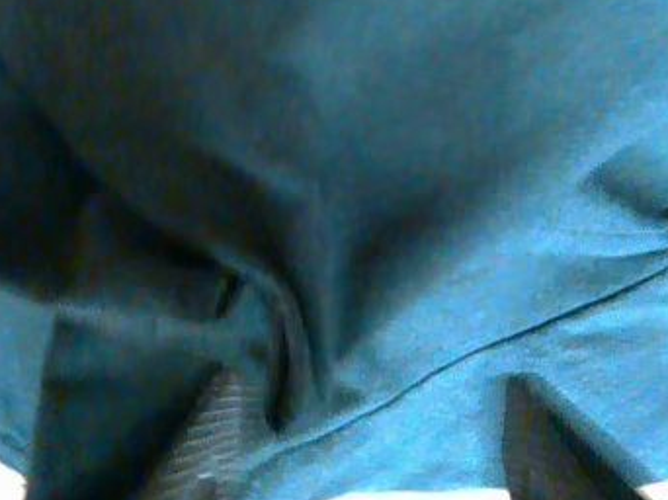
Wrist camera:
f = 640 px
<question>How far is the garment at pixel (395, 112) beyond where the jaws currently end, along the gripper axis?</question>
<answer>2.5 in.</answer>
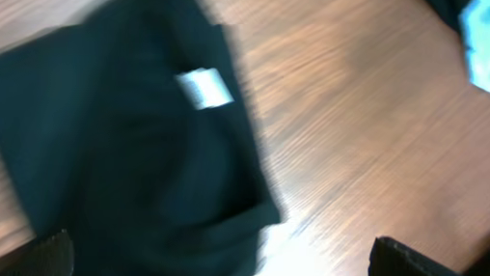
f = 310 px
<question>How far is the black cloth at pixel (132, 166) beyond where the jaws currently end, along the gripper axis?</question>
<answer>6.2 in.</answer>
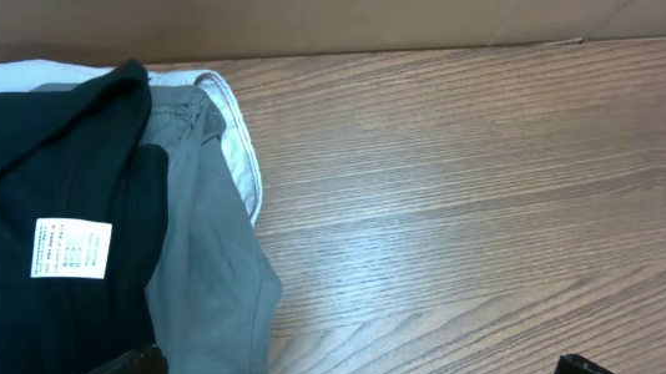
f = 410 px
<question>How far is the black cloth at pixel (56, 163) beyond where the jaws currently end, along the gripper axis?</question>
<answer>4.7 in.</answer>
